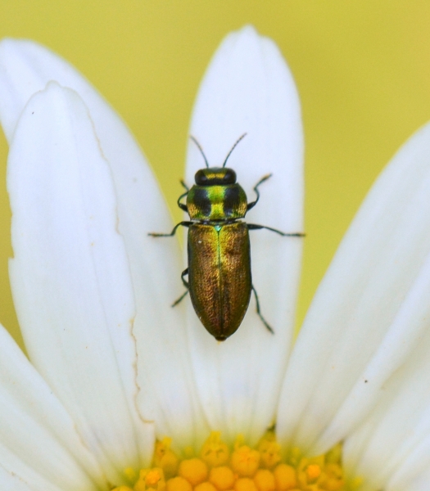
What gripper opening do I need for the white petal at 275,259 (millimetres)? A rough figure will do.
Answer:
4mm
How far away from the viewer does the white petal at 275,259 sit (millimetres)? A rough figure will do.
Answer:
34mm
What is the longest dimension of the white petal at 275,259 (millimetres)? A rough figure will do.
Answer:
15mm
